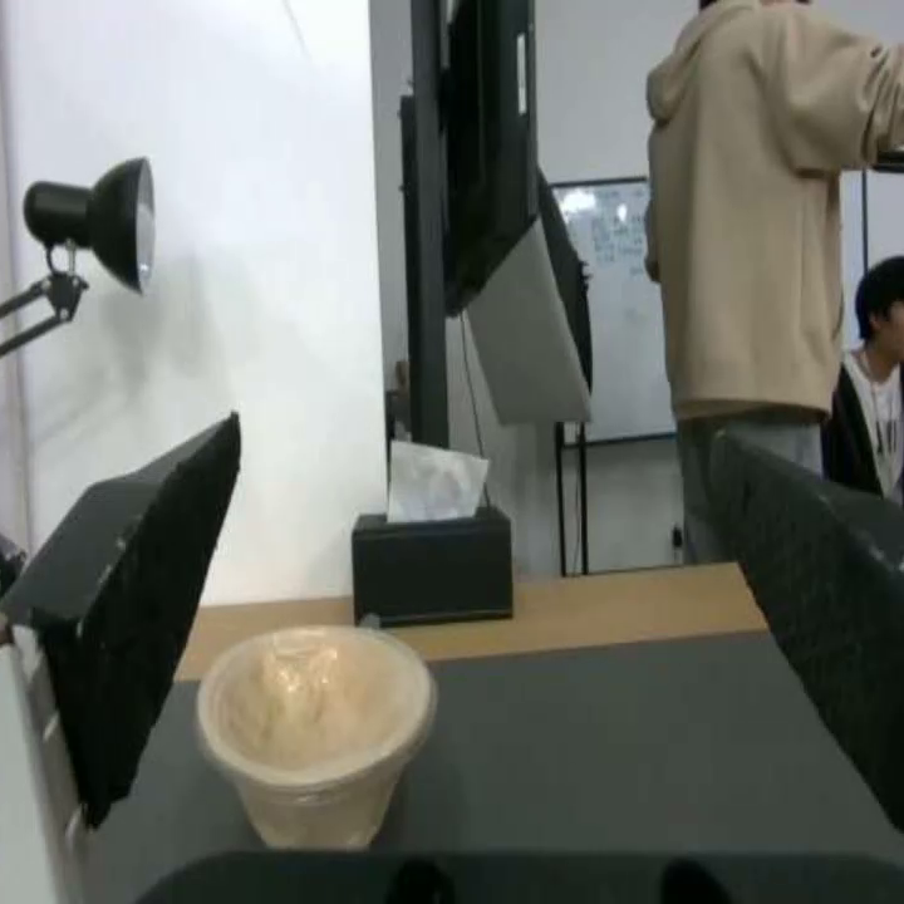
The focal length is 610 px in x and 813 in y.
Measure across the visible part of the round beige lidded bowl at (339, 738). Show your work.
True span: about 13.5 cm
Edges: (200, 738), (426, 738)
Span in pixels = 426 - 200 = 226 px
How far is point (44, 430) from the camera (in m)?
0.896
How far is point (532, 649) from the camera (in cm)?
67.0
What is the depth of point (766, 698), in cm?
55.3
